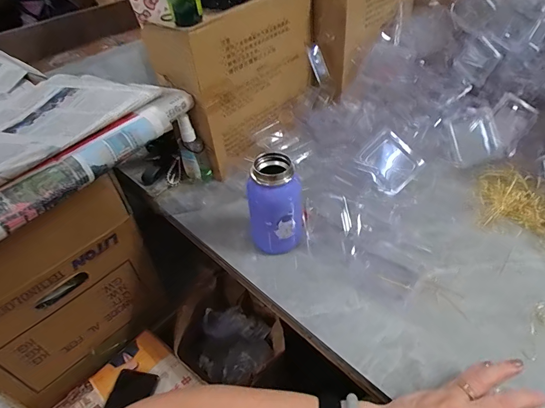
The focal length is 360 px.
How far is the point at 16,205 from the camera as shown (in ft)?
1.338

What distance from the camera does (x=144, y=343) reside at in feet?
2.404

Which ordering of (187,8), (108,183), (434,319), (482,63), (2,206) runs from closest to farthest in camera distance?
(2,206)
(434,319)
(187,8)
(108,183)
(482,63)

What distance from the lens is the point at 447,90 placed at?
719 mm

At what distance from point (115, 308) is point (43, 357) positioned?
137 millimetres

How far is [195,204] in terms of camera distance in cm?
64.5

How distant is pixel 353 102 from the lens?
743mm

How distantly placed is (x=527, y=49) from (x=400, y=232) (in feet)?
1.581

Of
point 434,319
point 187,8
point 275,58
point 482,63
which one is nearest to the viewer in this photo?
point 434,319

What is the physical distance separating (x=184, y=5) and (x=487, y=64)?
1.921 feet

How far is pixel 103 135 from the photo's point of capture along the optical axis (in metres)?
0.494

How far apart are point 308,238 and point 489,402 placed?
0.940 feet

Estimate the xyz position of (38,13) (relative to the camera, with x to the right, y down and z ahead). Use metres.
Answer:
(-1.375, -1.119, 2.113)

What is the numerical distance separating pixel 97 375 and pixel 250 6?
724 millimetres

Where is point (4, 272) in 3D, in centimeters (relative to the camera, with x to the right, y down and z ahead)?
(-38.5, 9.9, 51.8)

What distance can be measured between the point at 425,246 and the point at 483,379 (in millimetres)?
205

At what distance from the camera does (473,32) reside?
0.706 m

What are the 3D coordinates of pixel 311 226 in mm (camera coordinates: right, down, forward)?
(60, 34, 552)

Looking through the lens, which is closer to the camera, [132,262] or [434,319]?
[434,319]

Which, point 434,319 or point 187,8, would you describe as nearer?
point 434,319

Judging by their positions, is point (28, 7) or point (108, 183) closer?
point (108, 183)

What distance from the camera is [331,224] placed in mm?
550

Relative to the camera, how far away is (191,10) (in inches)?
19.84
